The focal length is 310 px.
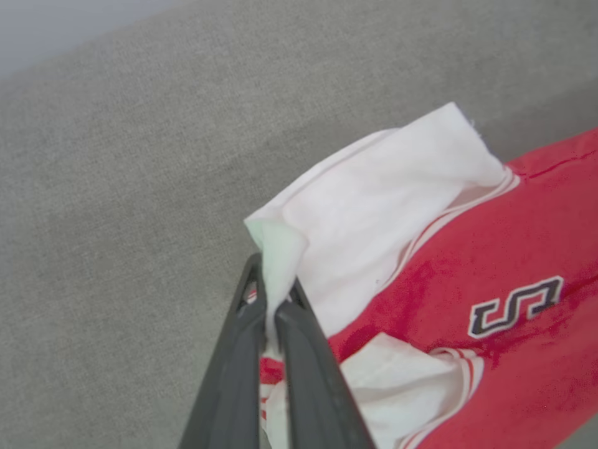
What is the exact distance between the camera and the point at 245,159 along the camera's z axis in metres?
0.20

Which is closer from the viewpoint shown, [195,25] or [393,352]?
[393,352]

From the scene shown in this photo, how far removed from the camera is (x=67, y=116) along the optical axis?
0.20 m

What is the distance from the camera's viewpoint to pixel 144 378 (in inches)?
7.34

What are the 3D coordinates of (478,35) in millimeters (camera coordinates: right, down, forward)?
(127, -133, 217)

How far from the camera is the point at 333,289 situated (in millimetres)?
155

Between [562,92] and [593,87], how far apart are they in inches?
0.98

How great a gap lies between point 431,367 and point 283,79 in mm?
198

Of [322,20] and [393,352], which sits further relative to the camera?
[322,20]

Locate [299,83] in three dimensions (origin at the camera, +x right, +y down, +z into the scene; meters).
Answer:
(0.000, -0.098, 0.208)

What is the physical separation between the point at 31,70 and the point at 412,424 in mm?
351

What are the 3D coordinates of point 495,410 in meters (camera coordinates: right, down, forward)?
(0.107, 0.101, 0.174)

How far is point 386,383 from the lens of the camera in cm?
16.3

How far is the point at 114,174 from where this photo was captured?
0.20 meters

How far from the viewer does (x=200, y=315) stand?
19.1 cm

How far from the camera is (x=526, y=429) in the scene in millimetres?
176

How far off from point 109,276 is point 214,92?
0.473 ft

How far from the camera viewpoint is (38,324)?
188mm

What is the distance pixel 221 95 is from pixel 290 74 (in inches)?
1.98
